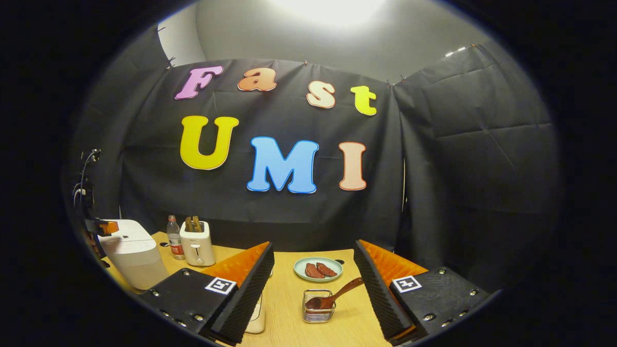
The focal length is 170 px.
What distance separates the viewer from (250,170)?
2.540 feet

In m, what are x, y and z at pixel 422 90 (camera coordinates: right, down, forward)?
(0.772, -0.650, 0.770)

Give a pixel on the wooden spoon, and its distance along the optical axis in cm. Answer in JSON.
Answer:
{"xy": [352, 285], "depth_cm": 25.5}

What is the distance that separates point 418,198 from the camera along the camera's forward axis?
779 mm

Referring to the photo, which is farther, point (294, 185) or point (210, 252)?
point (294, 185)

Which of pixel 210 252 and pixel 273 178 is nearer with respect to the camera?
pixel 210 252

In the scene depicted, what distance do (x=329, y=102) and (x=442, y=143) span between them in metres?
0.725

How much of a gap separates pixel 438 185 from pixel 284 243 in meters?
0.900

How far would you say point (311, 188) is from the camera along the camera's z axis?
84.3cm

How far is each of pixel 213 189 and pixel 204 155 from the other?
0.201 metres

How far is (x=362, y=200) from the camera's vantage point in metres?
0.906

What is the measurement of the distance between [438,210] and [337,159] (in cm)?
65.9

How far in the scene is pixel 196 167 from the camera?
2.275 ft

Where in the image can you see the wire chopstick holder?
(317,313)

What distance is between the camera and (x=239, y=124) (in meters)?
0.769

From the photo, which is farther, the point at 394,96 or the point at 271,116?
the point at 394,96

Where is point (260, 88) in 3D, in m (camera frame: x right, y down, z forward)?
(-0.286, -0.566, 0.809)

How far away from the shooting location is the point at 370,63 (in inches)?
48.26

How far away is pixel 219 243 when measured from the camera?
27.32 inches
